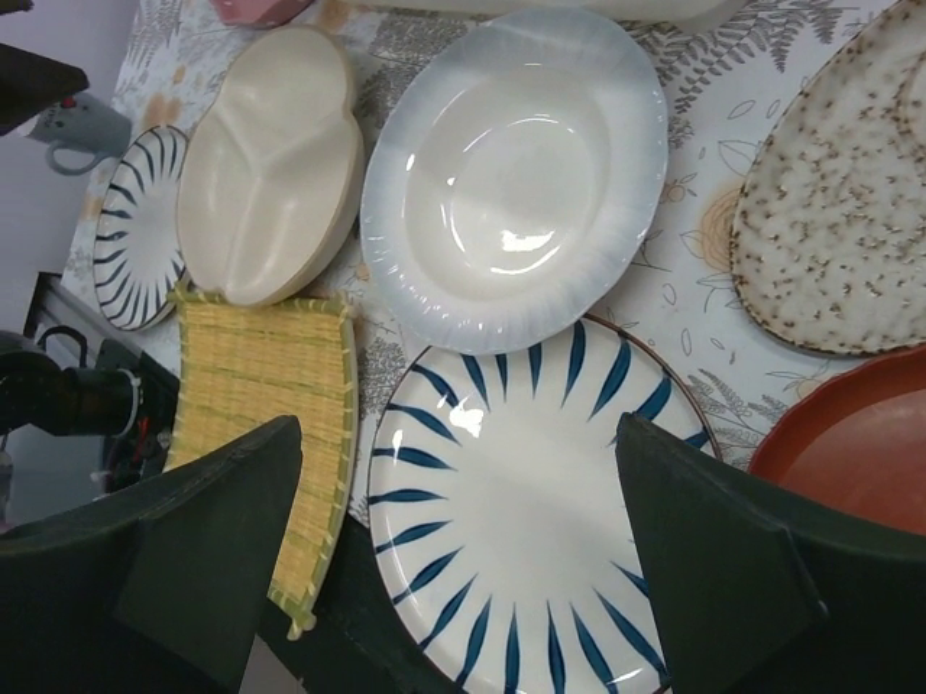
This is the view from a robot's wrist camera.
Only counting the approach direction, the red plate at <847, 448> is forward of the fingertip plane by 1.3 in.
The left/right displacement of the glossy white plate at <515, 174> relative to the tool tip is 1.2 in to the right.
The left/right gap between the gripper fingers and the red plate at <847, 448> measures 6.0 in to the right.
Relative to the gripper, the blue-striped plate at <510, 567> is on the right.
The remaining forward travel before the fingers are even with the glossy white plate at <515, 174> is 7.8 in.
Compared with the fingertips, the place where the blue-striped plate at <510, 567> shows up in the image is lower.
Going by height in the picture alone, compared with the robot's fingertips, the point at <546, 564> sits lower.
